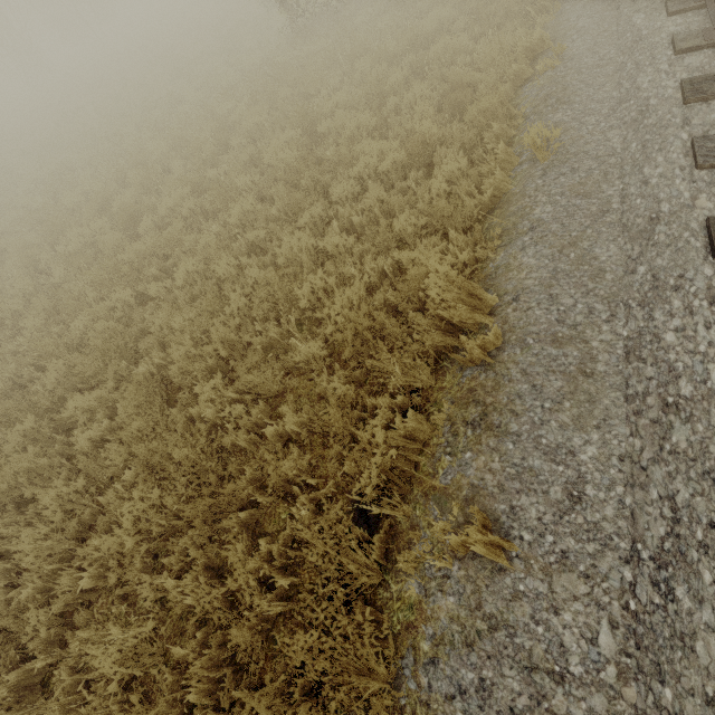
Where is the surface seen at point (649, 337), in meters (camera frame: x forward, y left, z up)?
(2.79, -2.28, 0.15)

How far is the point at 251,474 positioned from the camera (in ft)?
12.1

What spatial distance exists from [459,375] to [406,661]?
228cm

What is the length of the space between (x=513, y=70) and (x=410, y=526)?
7522 millimetres

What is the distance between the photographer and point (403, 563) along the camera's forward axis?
2.74 meters

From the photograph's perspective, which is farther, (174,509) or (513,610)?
(174,509)

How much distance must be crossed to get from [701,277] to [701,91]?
2.78 m

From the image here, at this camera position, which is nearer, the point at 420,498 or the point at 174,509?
the point at 420,498

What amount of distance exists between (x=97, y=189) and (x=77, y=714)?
11.9m

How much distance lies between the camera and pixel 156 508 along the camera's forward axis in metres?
3.85

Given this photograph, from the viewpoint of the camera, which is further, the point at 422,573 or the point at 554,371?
the point at 554,371

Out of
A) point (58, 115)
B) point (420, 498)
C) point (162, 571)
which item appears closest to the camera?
point (420, 498)

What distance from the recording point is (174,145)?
10320 mm

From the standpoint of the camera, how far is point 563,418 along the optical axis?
8.98 ft

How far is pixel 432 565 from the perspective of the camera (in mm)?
2641

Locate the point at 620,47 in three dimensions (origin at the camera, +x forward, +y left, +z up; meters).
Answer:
(5.30, -3.90, 4.60)

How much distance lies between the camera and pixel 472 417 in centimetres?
311

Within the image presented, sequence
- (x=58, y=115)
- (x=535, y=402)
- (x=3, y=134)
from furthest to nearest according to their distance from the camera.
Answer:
1. (x=3, y=134)
2. (x=58, y=115)
3. (x=535, y=402)

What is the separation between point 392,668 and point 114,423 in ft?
14.8

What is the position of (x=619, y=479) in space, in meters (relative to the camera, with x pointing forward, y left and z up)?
(2.41, -1.77, -0.83)

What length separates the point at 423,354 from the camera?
3.93 meters

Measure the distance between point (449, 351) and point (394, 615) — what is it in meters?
2.40

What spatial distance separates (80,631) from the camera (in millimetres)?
3115
